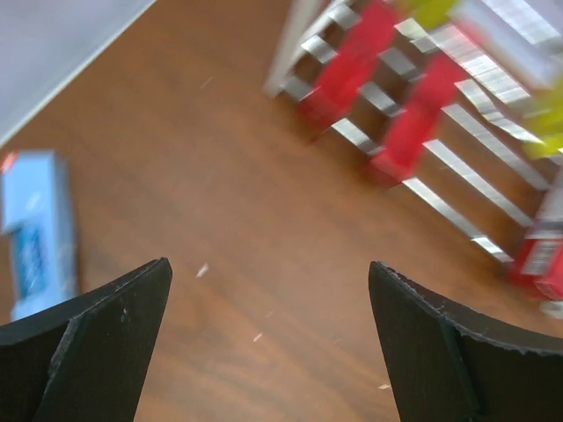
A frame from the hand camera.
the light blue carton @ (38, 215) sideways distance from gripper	Left 21 centimetres
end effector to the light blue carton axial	12 centimetres
